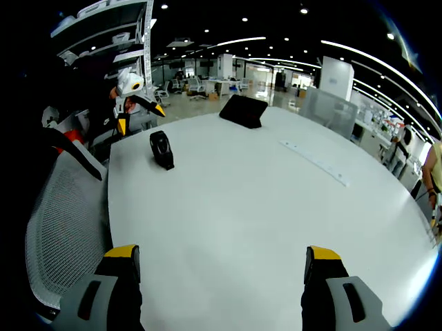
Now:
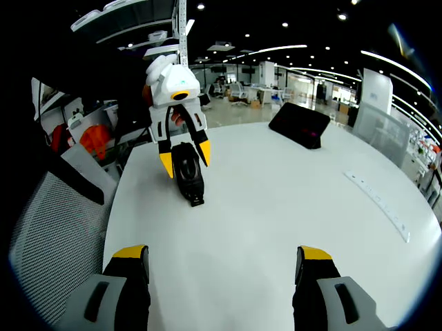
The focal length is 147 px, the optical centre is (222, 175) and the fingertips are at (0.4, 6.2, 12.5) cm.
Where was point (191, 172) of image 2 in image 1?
[165, 148]
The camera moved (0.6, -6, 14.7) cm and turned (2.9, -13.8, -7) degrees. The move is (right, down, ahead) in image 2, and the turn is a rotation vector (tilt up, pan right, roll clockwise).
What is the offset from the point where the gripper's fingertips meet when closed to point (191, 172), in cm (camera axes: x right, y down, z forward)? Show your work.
In image 1: (165, 148)
Lens distortion: too large to triangulate
Depth by eye ~ 24.2 cm
Right of the camera = (x - centre x) * depth / focal length = (191 - 222) * 24.2 / 147 = -5.1 cm
Down from the camera = (y - centre y) * depth / focal length = (172 - 175) * 24.2 / 147 = -0.5 cm
From the fingertips = (right, down, depth) - fingertips = (-5.1, -0.5, 24.2) - (0.4, 6.2, 12.5) = (-5.5, -6.7, 11.7) cm
Would the fingertips close on that exact spot? no
